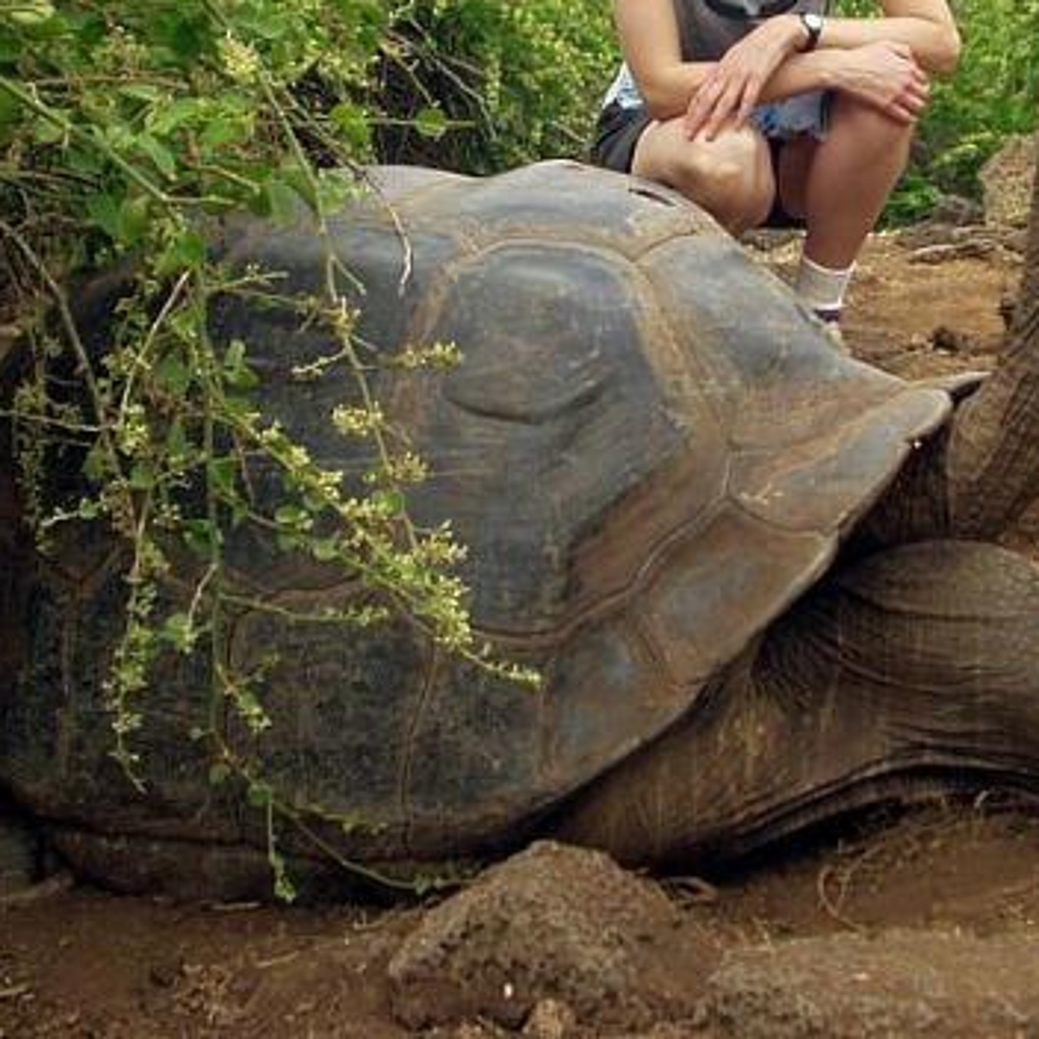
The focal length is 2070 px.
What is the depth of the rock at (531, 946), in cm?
218.9
